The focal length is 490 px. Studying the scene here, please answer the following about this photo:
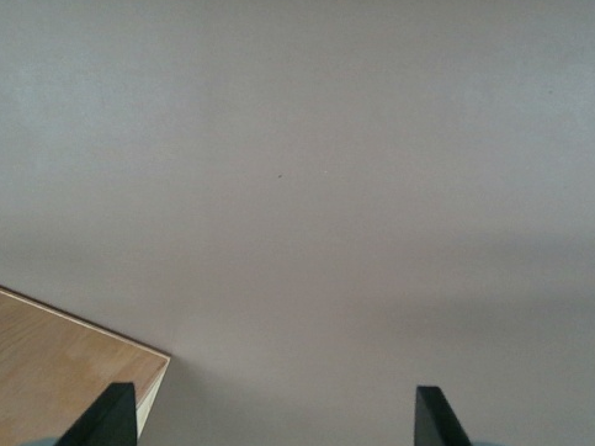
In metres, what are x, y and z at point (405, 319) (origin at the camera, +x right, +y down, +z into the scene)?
(0.133, 0.118, 0.594)

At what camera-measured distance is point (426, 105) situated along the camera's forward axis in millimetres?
544

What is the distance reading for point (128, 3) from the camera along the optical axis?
0.54 m

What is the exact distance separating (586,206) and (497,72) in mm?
189

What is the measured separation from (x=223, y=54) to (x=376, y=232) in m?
0.27

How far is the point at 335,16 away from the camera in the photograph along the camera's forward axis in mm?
528

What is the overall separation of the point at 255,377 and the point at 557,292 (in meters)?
0.38

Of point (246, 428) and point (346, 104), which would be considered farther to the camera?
point (246, 428)

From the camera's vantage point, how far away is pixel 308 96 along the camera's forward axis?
548 millimetres

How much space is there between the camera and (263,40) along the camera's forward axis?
53.7 centimetres

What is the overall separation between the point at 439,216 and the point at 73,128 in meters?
0.43

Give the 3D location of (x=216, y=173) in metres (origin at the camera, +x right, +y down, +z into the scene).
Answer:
(-0.094, -0.058, 0.569)

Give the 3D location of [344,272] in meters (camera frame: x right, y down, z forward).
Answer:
(0.056, 0.060, 0.587)

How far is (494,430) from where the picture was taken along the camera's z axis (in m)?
0.63

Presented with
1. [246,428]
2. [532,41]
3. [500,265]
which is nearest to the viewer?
[532,41]

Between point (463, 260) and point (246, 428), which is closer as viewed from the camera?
point (463, 260)

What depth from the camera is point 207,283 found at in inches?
23.57

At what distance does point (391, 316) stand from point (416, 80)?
279mm

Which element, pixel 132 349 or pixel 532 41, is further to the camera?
pixel 132 349

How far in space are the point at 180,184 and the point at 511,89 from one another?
39.1cm

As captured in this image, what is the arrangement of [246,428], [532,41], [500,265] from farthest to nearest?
[246,428] → [500,265] → [532,41]

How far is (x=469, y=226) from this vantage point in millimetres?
567

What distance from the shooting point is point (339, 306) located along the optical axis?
0.60 metres
